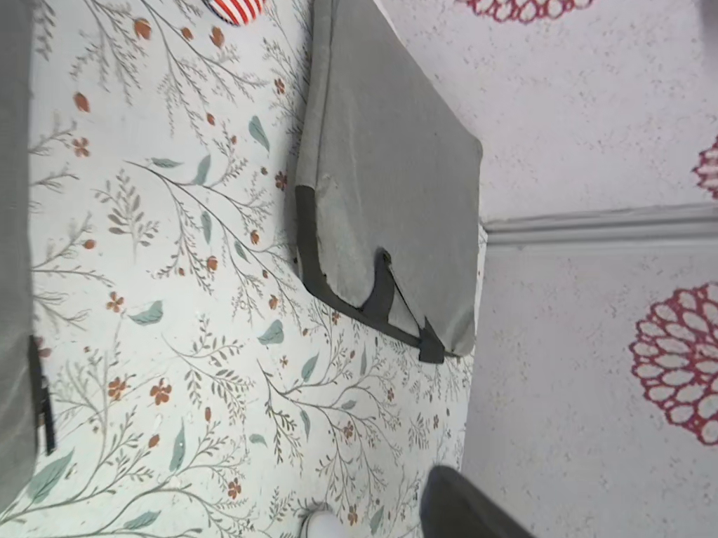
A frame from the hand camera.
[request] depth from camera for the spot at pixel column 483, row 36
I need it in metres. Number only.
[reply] 0.596
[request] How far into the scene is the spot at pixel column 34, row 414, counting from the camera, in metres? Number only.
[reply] 0.189
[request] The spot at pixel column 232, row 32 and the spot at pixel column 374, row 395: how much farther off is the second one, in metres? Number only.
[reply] 0.168
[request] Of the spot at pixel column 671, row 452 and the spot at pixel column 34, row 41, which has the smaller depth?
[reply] spot at pixel column 34, row 41
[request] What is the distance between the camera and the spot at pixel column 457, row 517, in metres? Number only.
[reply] 0.095
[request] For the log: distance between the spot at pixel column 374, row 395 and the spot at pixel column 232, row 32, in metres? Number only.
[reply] 0.355
